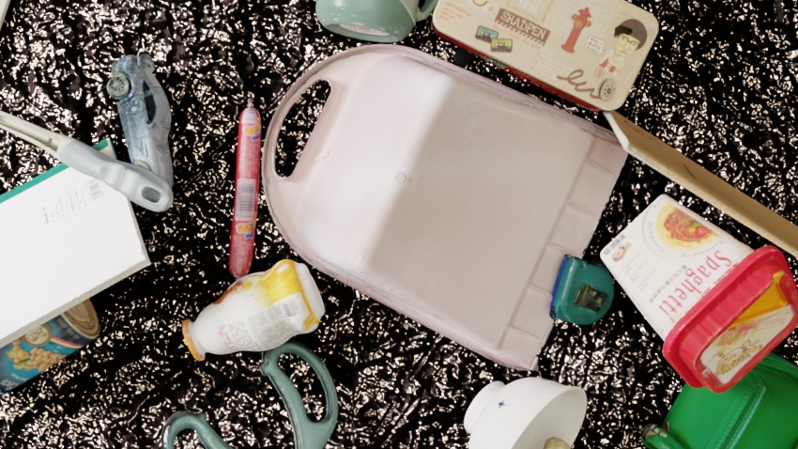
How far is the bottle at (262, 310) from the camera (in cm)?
69.6
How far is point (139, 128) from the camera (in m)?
0.674
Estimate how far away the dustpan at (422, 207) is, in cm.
73.9
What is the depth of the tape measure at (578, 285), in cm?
73.3
